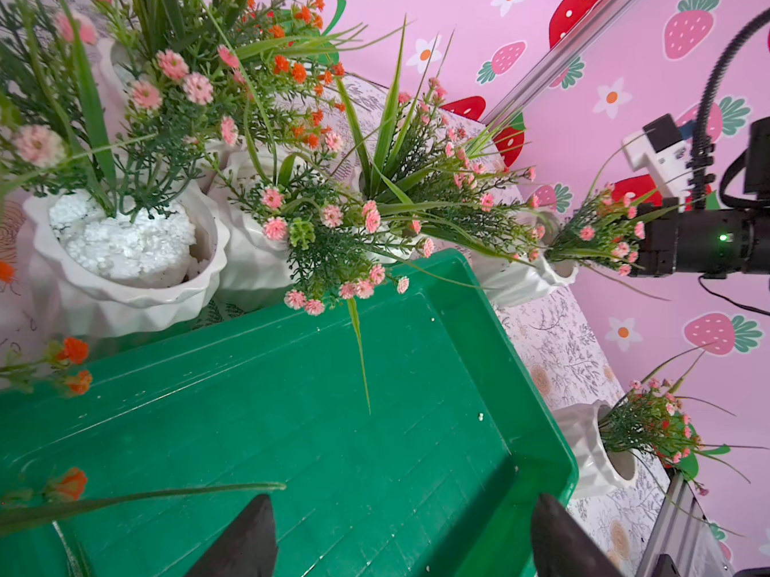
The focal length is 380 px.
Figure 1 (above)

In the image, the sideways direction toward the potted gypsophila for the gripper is right.
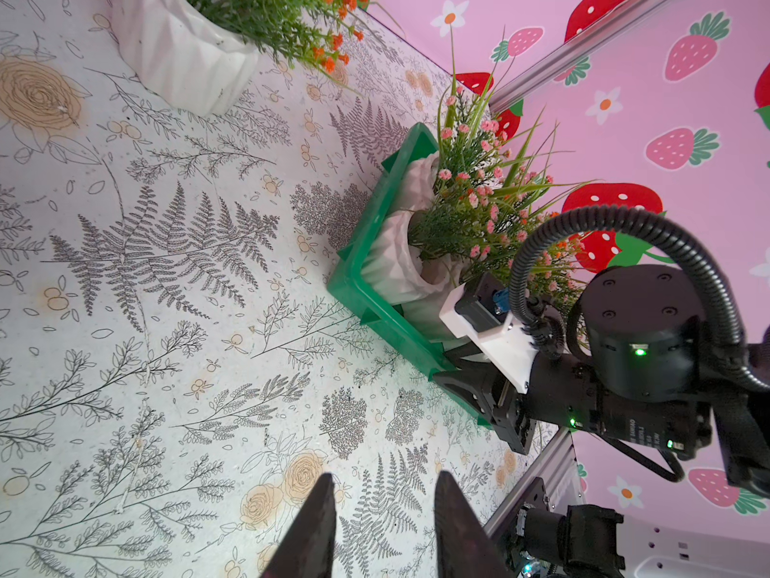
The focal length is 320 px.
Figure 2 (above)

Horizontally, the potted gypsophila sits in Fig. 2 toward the left.
